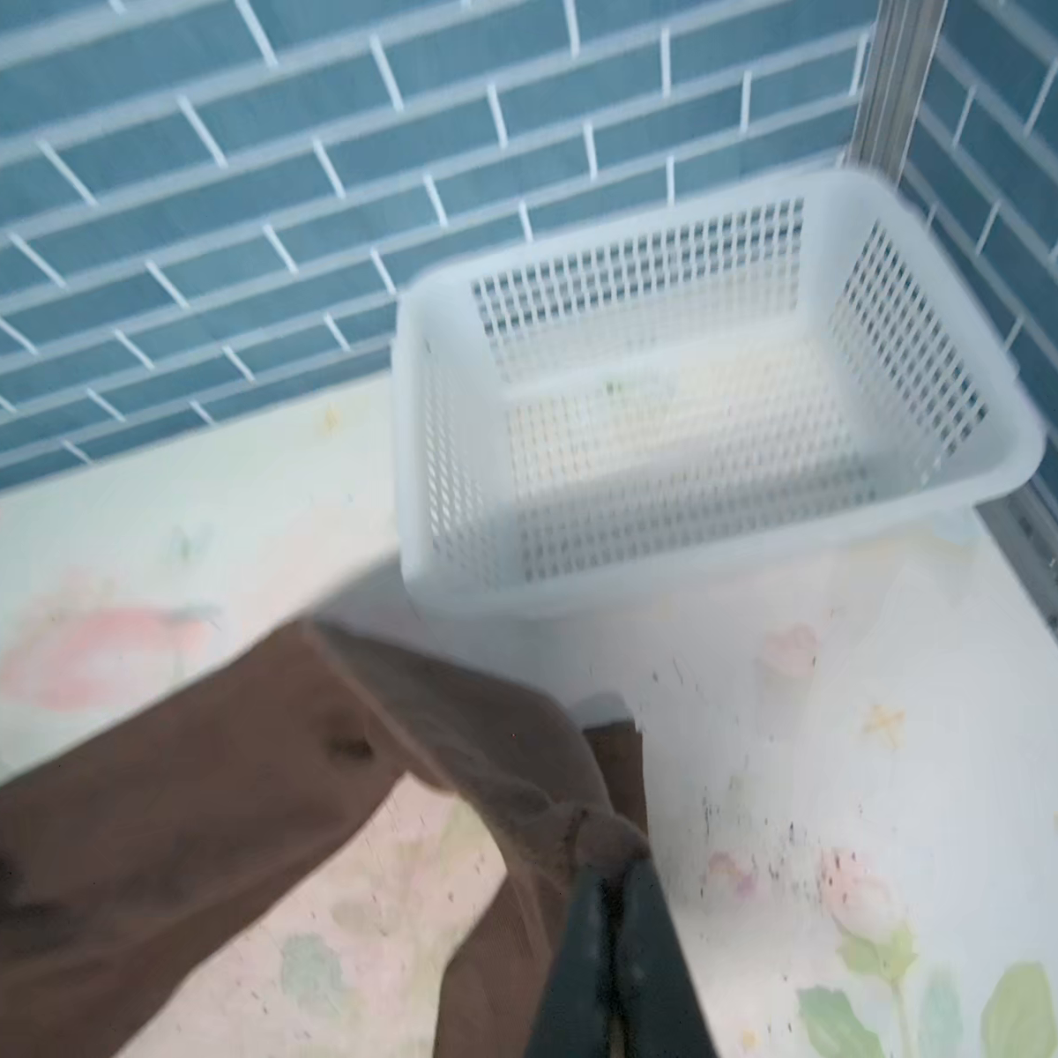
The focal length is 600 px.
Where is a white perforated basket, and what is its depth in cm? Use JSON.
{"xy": [710, 383], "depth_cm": 49.0}
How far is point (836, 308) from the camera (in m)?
0.46
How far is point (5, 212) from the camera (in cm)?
39.8
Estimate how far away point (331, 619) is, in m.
0.44
